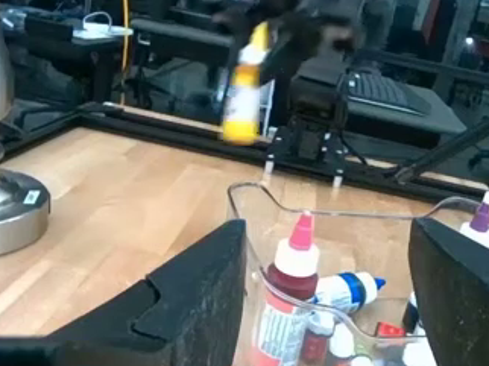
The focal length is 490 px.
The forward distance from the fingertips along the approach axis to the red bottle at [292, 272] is 17 centimetres.
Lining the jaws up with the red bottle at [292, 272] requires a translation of 1 centimetre to the left and 11 centimetres down.
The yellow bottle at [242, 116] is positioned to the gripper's left.
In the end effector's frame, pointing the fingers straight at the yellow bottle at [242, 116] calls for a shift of 6 centimetres left and 7 centimetres down.
